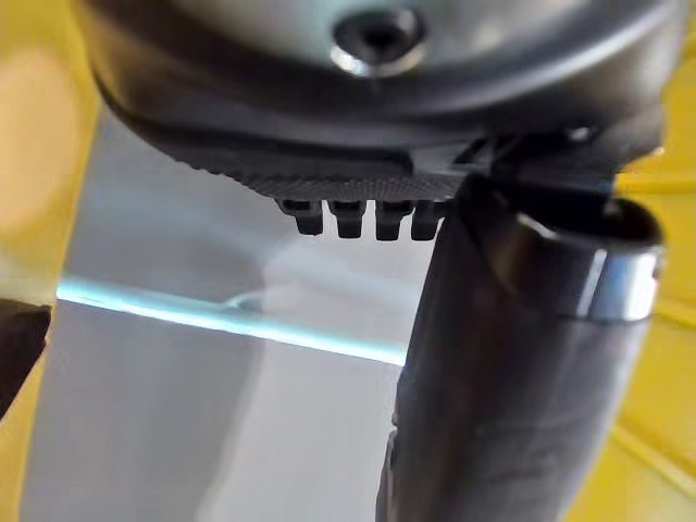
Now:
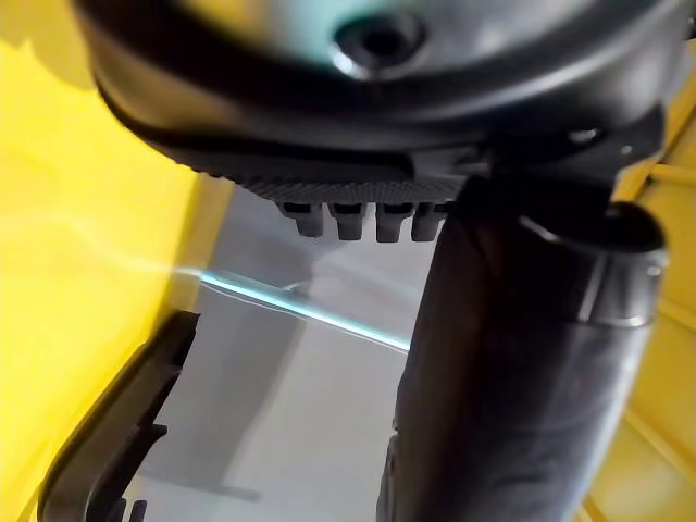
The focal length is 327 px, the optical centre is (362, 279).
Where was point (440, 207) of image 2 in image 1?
on the gripper
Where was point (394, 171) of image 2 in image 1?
on the gripper
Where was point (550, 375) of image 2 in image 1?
on the gripper
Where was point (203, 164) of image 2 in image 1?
on the gripper
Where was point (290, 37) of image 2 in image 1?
moved
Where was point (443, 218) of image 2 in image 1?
on the gripper
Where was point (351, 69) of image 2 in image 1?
moved
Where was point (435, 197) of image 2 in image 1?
on the gripper
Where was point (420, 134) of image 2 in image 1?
on the gripper
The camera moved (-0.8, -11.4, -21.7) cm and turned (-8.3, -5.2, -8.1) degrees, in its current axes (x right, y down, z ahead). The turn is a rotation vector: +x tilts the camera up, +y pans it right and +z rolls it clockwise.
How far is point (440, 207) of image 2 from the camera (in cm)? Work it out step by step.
Same point in image 1: it moves with the camera, so can't triangulate
Estimated depth ≈ 9.5 cm
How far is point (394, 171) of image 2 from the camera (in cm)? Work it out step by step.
Same point in image 1: it moves with the camera, so can't triangulate
Estimated depth ≈ 6.1 cm
